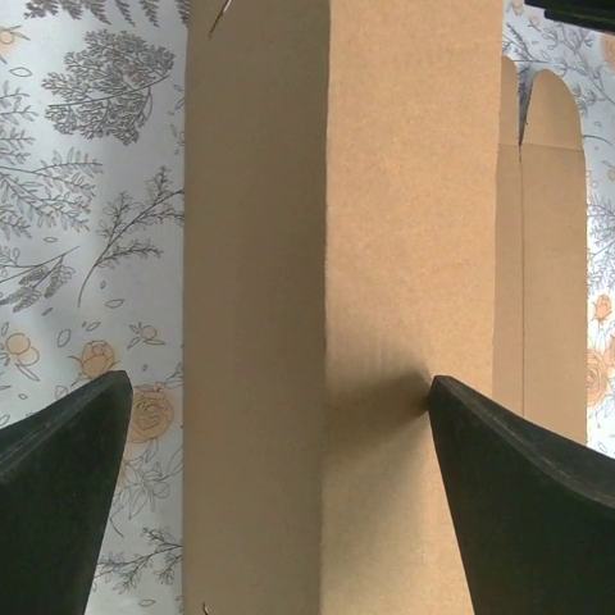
Relative to the camera, the box @ (341, 89) sits at a depth of 13.8 centimetres.
